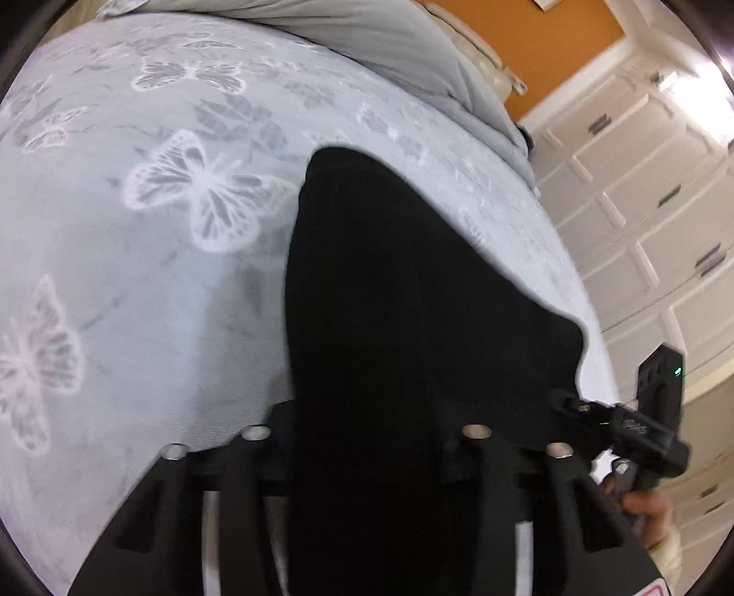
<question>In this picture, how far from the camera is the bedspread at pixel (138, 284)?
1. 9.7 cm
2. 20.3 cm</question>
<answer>1</answer>
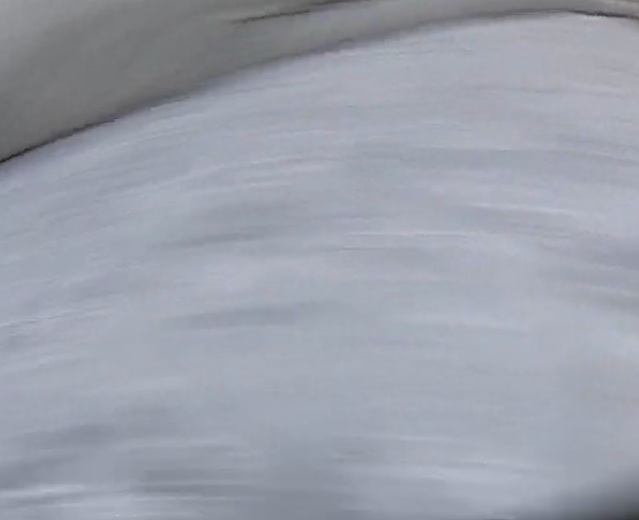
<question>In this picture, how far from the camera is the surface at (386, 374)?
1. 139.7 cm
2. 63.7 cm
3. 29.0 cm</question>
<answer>3</answer>
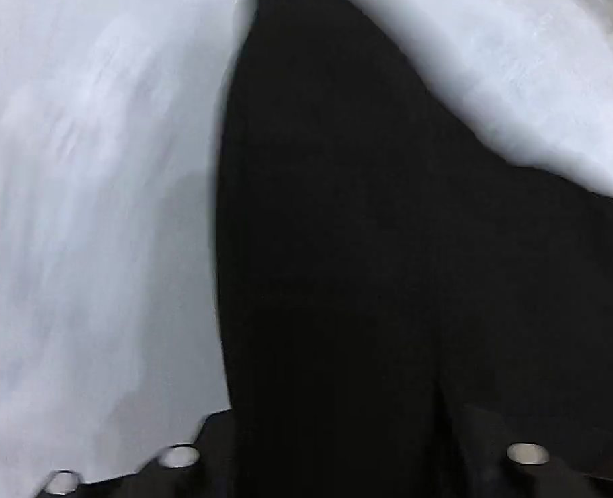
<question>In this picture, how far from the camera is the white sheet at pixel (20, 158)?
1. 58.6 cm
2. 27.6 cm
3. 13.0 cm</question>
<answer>3</answer>
